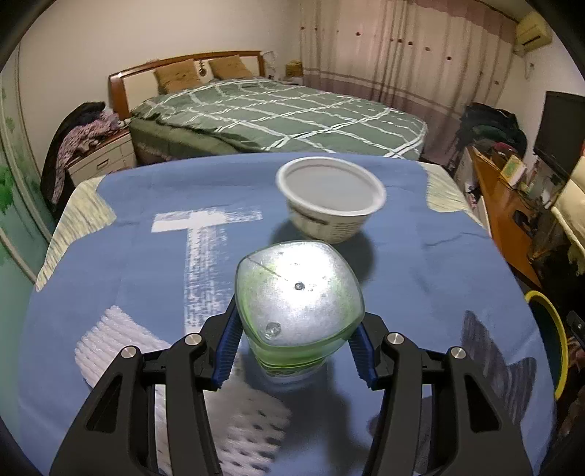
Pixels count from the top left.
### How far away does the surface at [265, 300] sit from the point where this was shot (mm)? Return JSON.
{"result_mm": 79}

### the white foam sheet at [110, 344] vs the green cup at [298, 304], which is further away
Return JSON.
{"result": "white foam sheet"}

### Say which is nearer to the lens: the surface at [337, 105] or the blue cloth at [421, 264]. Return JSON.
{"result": "blue cloth at [421, 264]"}

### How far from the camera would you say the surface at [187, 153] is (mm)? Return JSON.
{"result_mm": 994}

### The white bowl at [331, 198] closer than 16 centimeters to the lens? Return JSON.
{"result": false}

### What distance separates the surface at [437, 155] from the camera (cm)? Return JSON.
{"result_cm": 219.8}

